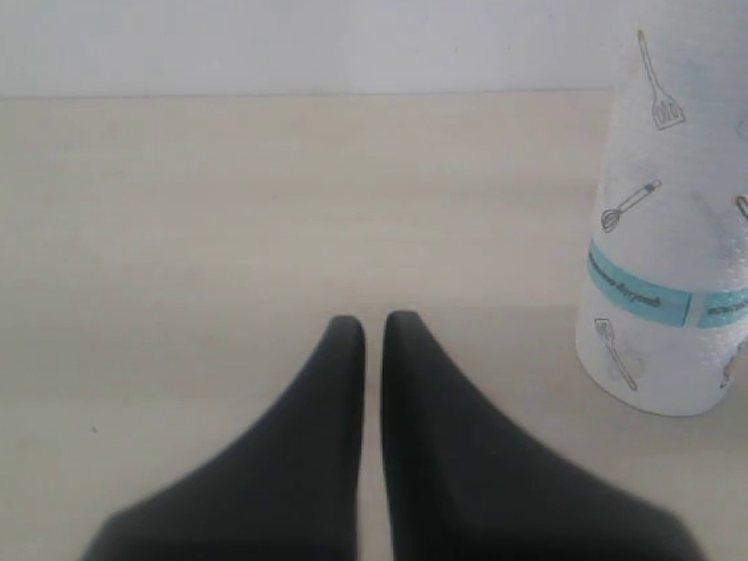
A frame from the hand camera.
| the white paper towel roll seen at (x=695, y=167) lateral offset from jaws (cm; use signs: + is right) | 12.7 |
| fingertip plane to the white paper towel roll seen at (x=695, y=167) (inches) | 6.0 |
